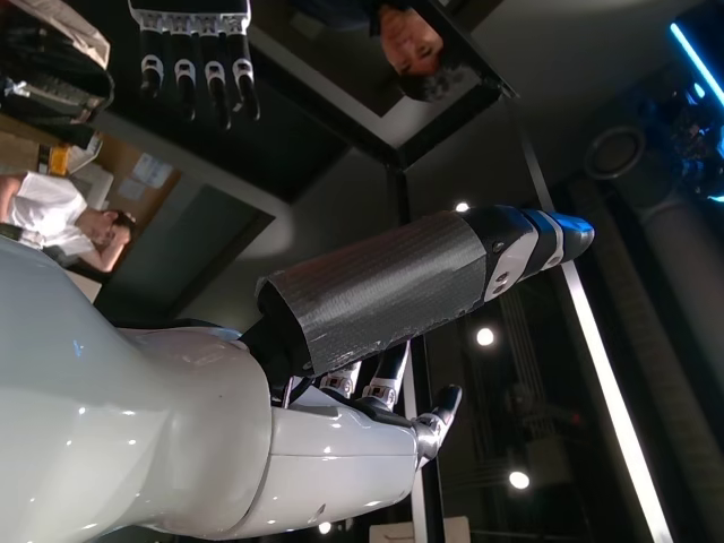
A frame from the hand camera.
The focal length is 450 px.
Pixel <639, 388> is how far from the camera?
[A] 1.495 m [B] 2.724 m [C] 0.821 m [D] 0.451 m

B

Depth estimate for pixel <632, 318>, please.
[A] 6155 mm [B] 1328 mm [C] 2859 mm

C

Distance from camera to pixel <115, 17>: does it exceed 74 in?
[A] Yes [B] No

A

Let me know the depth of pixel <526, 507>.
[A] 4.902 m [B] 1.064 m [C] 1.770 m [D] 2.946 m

D

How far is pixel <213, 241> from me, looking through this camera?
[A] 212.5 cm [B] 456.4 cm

B

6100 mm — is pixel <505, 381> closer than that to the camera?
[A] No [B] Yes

B

